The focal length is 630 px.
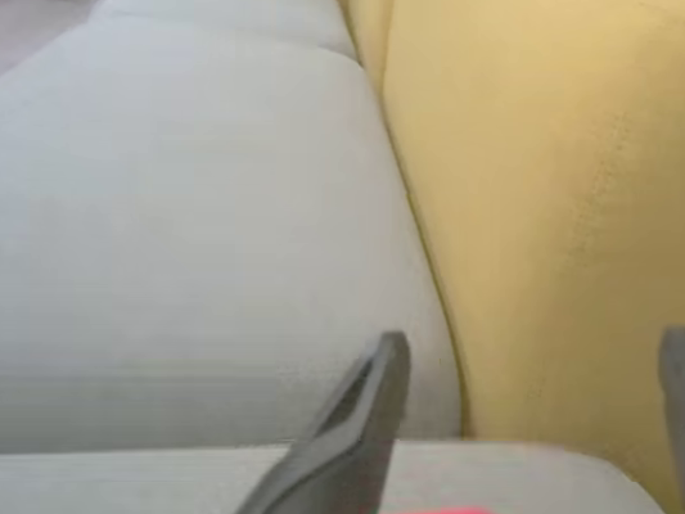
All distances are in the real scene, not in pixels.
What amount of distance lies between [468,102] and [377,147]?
26.3 cm

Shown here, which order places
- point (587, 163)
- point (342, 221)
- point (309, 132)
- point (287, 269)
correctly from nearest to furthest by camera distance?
point (587, 163) < point (287, 269) < point (342, 221) < point (309, 132)

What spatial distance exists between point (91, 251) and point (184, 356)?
141mm

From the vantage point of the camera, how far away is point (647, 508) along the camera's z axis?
1.266 feet

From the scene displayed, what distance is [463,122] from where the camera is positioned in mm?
721

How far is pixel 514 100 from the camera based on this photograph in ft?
1.826

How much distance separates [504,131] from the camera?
0.577 meters

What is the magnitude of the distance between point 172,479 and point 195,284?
0.725ft

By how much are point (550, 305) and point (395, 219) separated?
301 millimetres

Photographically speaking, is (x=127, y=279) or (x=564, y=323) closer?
(x=564, y=323)

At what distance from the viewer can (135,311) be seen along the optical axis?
54.3cm

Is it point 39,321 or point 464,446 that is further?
point 39,321

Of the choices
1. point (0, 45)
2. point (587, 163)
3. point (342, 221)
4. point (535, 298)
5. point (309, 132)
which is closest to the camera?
point (587, 163)

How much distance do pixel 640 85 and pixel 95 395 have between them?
1.440 feet

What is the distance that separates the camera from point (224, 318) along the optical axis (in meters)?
0.545

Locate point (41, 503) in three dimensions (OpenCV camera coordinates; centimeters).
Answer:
(-14.6, 12.4, 35.6)

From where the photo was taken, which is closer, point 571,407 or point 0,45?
point 571,407

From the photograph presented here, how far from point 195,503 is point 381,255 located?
352 millimetres

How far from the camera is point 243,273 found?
59.2 cm

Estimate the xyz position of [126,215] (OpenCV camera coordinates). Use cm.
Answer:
(-18.7, -3.6, 64.6)

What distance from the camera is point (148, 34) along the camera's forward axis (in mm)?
1259

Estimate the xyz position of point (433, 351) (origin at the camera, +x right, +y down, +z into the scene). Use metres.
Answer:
(0.079, 0.084, 0.563)

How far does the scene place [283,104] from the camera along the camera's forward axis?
100.8 centimetres
